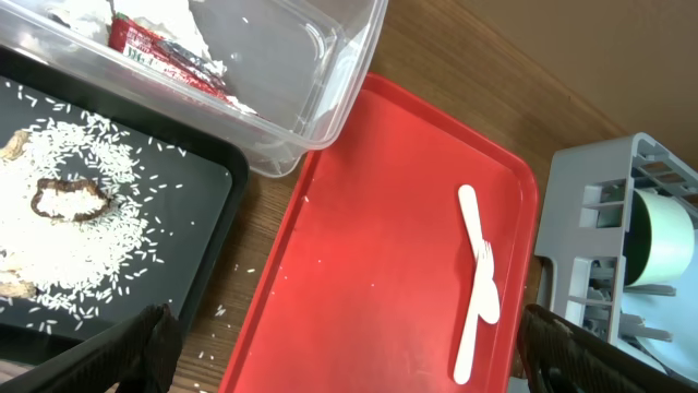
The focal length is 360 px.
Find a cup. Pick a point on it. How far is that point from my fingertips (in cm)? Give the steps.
Where the fingertips would meet: pixel (346, 323), depth ≈ 9.5 cm
Cup: pixel (658, 249), depth ≈ 35.9 cm
Ahead = object depth - fingertip depth = 35.9 - 9.5 = 26.4 cm
Right of the fingertips ≈ 31.7 cm
Down from the fingertips ≈ 1.9 cm
Straight-line distance = √(ahead² + right² + down²) = √(26.4² + 31.7² + 1.9²) = 41.3 cm
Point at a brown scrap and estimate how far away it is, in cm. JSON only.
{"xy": [63, 186], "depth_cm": 24.9}
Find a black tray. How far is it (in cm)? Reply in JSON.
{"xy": [212, 173], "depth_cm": 31.5}
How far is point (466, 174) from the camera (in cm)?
42.8
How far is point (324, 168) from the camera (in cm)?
35.8
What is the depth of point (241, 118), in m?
0.23
